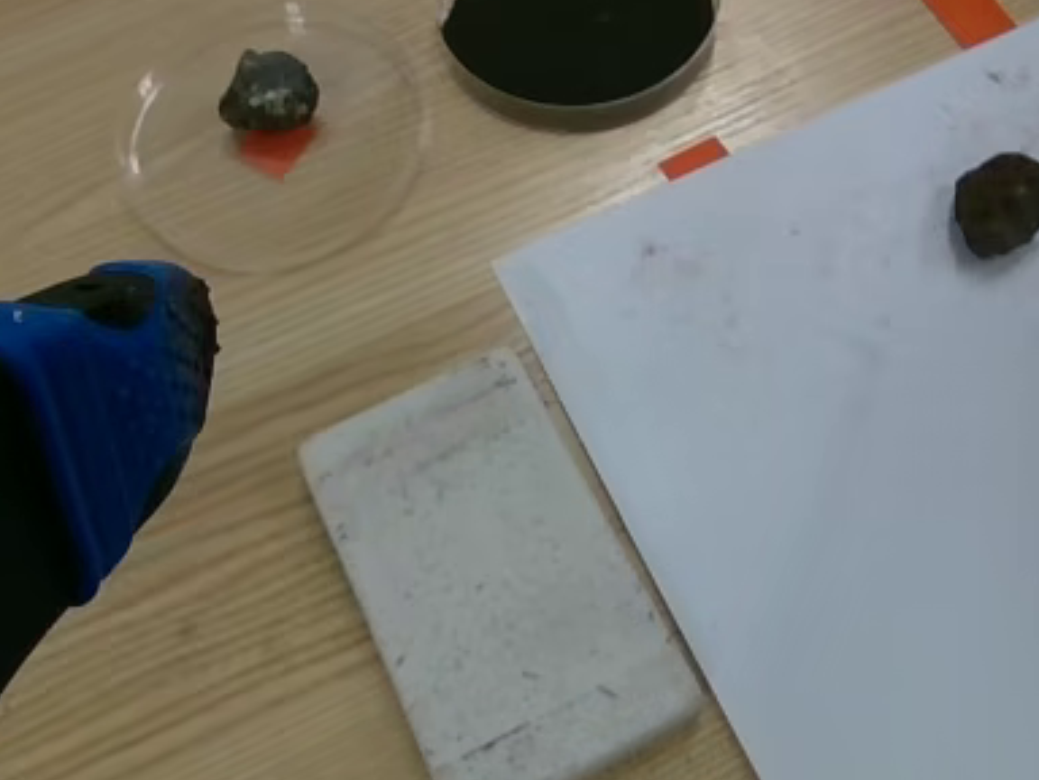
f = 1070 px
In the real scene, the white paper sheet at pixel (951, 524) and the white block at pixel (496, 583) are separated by 4.4 inches, point to point.
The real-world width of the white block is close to 2.4 inches.
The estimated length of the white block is 4.0 inches.
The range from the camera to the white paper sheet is 10.3 inches.
